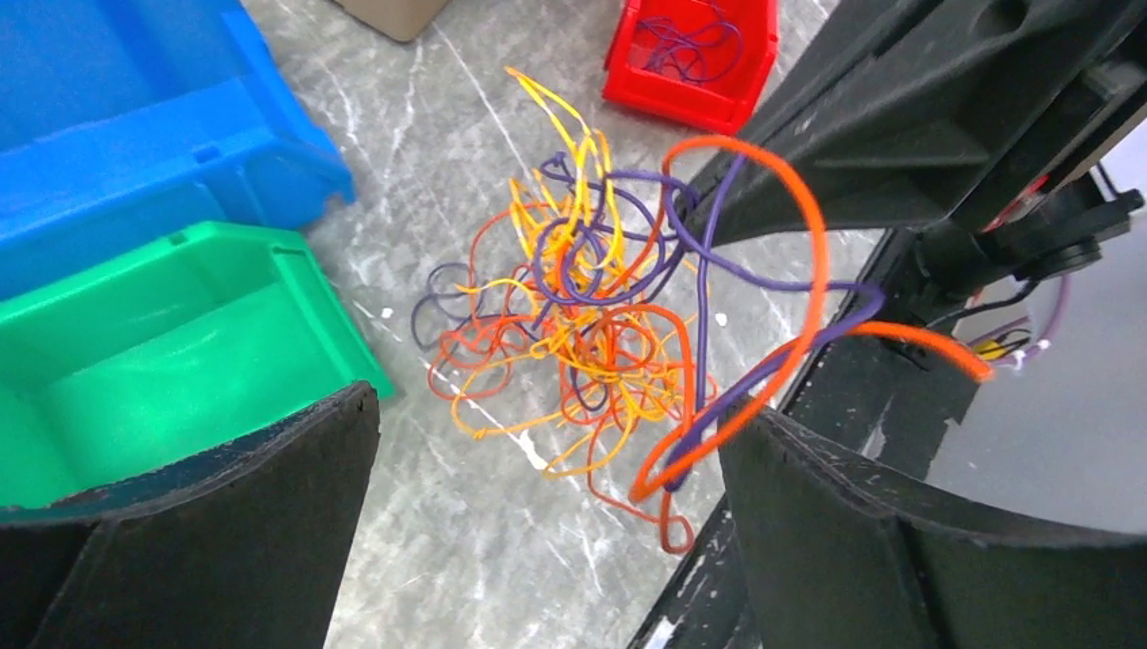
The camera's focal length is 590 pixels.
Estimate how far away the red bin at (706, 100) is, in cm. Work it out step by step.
Real span ≈ 12.2 cm
Edges: (617, 28), (769, 73)
Span in pixels = sqrt((769 - 617)^2 + (73 - 28)^2) = 159 px
Depth = focal length * real span / span in pixels = 590 * 12.2 / 159 = 45.3 cm
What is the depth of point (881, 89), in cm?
12.9
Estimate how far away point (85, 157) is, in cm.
37.3
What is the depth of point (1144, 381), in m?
0.525
